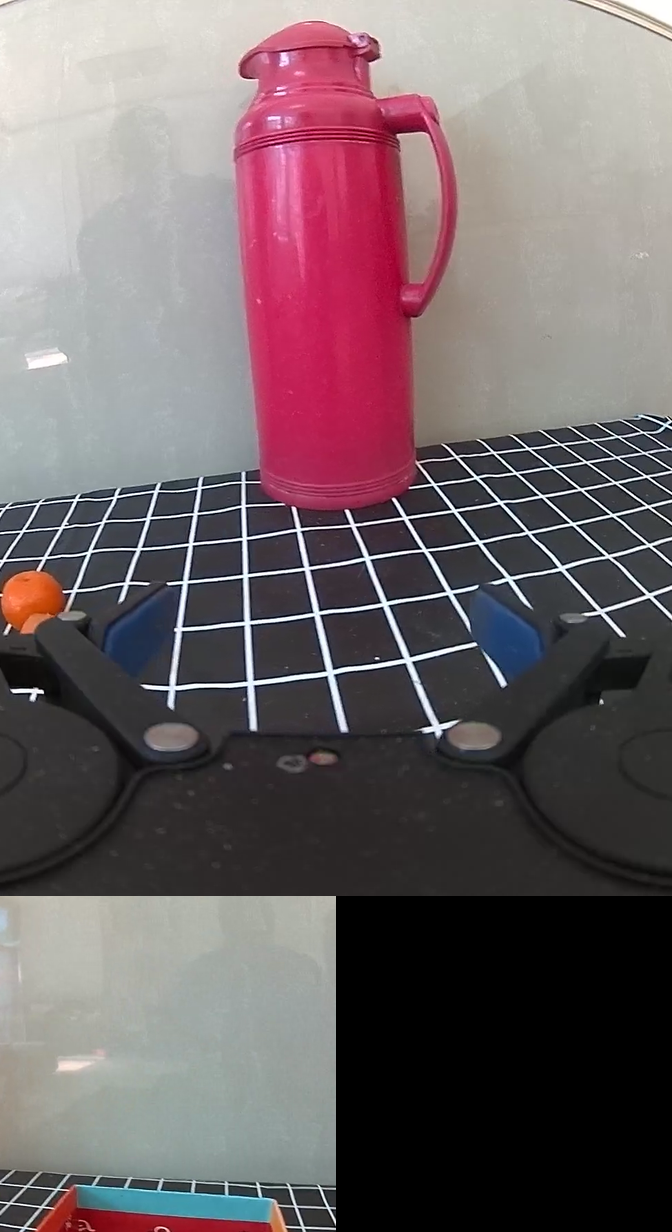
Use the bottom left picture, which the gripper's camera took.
Input: Depth ordering question: the point at (31, 1199) in front of the point at (270, 925) relative to the camera? Return a boolean.
Output: True
Input: Give me the range from the camera to the point at (207, 941). (Unit: centimetres)
Output: Around 50.5 cm
Input: Estimate depth: the point at (249, 997). (Unit: centimetres)
Output: Around 50.7 cm
Input: depth from camera for the point at (250, 974)
(Unit: centimetres)
Output: Around 50.4 cm
Input: What's the depth of the point at (168, 947) in this frame, in centimetres?
Output: Around 51.0 cm
Input: Using depth, how far is the point at (250, 974) from the point at (152, 948), in centimetres?
Output: Around 12.5 cm
